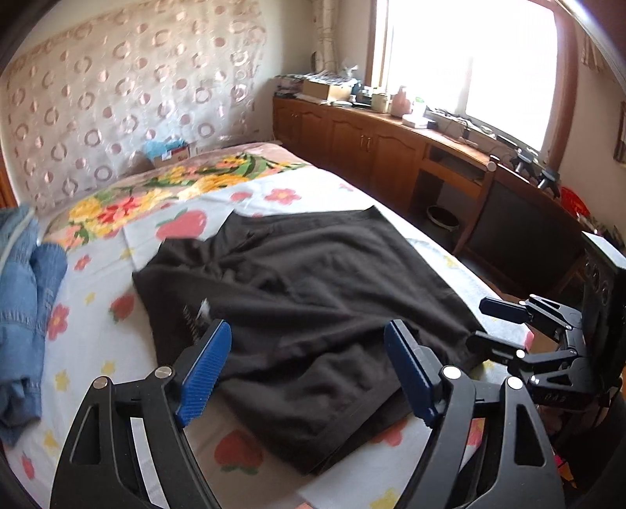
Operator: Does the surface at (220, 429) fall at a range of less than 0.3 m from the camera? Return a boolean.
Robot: true
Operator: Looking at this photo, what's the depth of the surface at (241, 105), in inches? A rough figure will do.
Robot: The camera is 65 in from the surface at (241, 105).
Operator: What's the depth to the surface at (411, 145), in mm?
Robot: That's 1109 mm.
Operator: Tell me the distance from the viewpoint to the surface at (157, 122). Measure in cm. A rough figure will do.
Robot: I'd estimate 134 cm.
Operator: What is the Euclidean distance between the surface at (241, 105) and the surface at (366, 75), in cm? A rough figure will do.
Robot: ~105 cm
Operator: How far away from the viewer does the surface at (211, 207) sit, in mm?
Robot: About 334 mm from the camera.
